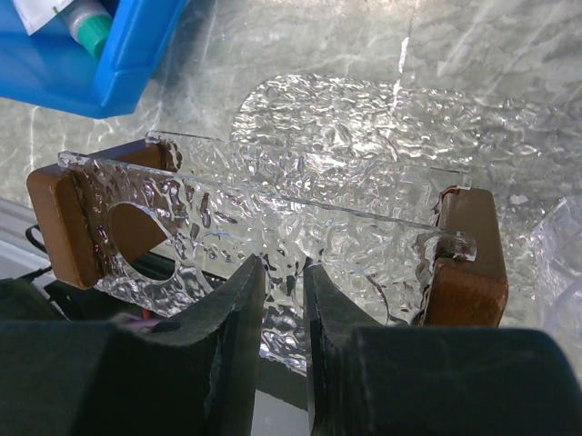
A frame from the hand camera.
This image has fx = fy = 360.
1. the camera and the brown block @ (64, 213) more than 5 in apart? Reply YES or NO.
YES.
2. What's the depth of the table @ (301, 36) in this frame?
That's 9.0 in.
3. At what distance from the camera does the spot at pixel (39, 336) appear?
Close to 1.3 in.
